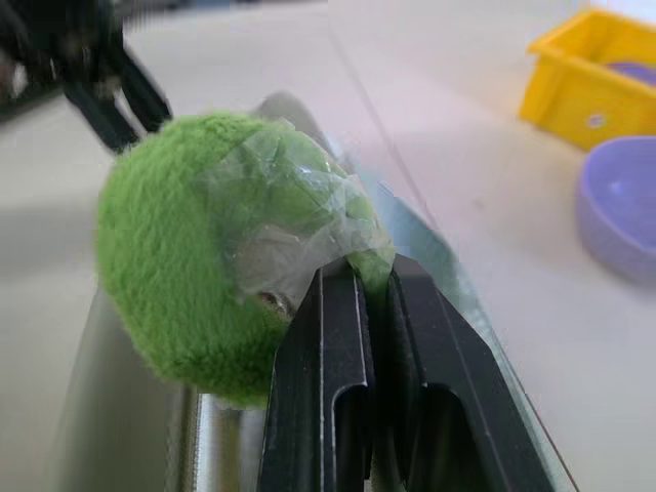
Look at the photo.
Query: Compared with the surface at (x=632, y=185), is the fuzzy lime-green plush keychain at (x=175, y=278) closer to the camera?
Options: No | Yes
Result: Yes
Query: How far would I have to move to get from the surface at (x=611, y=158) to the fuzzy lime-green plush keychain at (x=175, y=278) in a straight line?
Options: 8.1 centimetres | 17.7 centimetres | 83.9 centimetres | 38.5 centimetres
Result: 38.5 centimetres
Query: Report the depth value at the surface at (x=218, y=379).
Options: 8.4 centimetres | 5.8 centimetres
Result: 8.4 centimetres
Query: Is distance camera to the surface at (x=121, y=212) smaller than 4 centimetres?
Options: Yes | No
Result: No
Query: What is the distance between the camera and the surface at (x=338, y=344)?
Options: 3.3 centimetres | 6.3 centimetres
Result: 6.3 centimetres
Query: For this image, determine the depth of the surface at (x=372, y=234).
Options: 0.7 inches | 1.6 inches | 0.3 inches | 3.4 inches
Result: 3.4 inches
